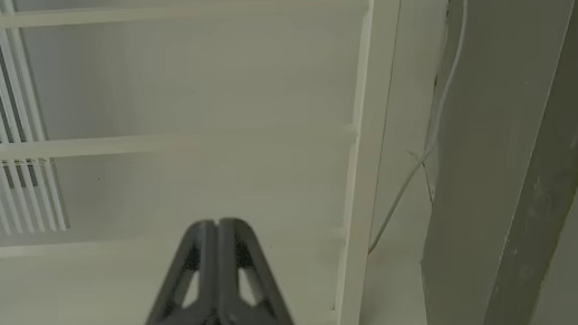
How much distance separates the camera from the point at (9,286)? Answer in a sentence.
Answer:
In this image, the depth of the point at (9,286) is roughly 99.2 centimeters.
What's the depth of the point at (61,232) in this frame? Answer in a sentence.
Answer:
Relative to the camera, the point at (61,232) sits at a depth of 102.7 centimeters.
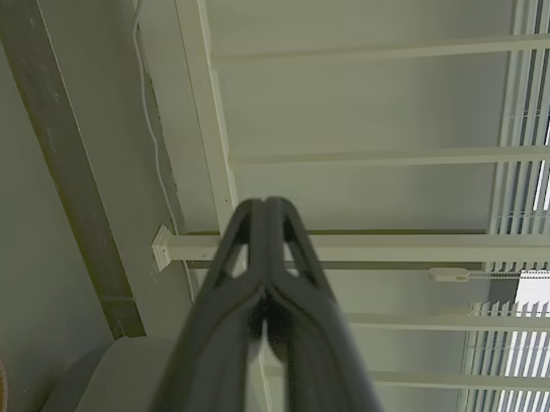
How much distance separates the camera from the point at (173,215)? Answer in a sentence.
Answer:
In this image, the depth of the point at (173,215) is roughly 112.3 centimeters.
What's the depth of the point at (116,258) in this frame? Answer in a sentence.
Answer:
Relative to the camera, the point at (116,258) sits at a depth of 86.5 centimeters.
